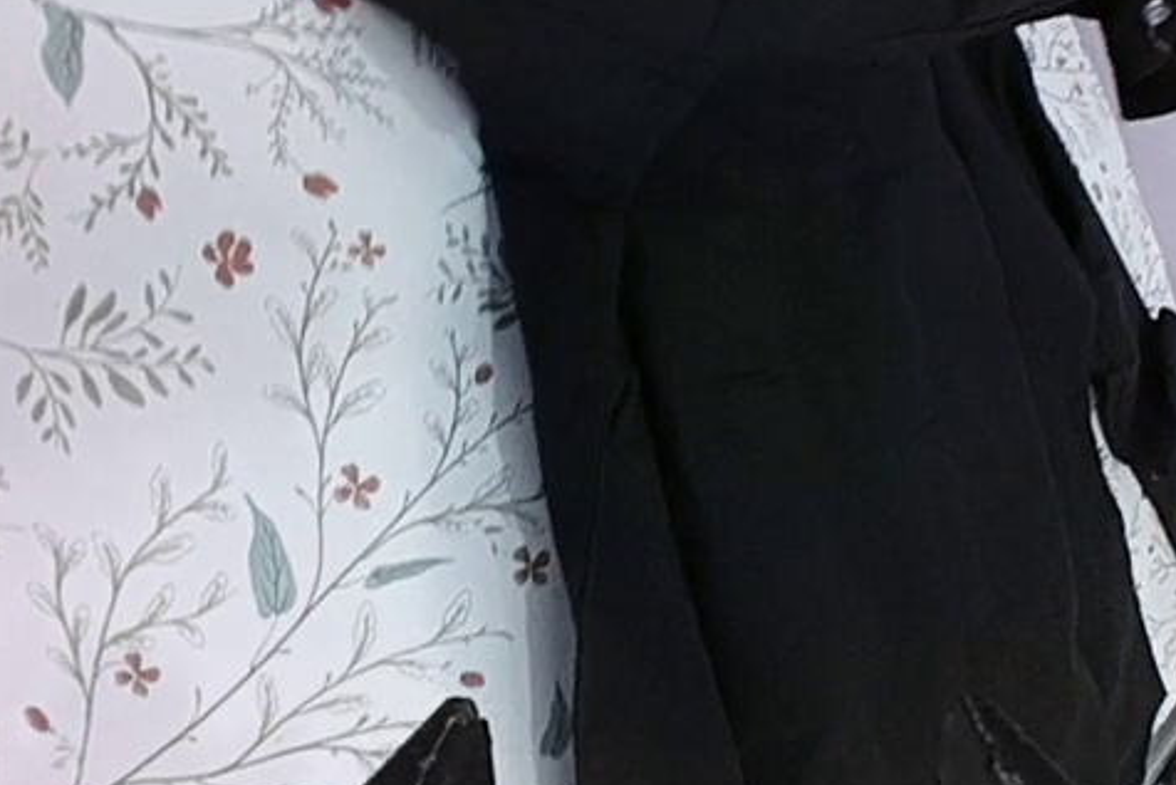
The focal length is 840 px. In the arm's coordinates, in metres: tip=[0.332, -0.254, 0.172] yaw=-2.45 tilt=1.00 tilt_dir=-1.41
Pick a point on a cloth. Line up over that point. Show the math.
Cloth: pixel (830, 300)
Where the gripper would land: (358, 656)
Offset right in the picture ≈ 0.185 m
Offset up in the picture ≈ 0.153 m
Picture right, in the arm's axes = (cos(yaw), sin(yaw)) = (cos(-2.45), sin(-2.45)) = (-0.770, -0.638)
Picture up, in the arm's axes = (-sin(yaw), cos(yaw)) = (0.638, -0.770)
Move = offset right × picture right + offset up × picture up = 0.185 × (-0.770, -0.638) + 0.153 × (0.638, -0.770) = (-0.045, -0.236) m
Goal = tip + move = (0.332, -0.254) + (-0.045, -0.236) = (0.287, -0.490) m
Distance to move = √((-0.045)² + (-0.236)²) = 0.240 m
Lined up already (within 0.02 m)? 0.240 ≥ 0.02, so no
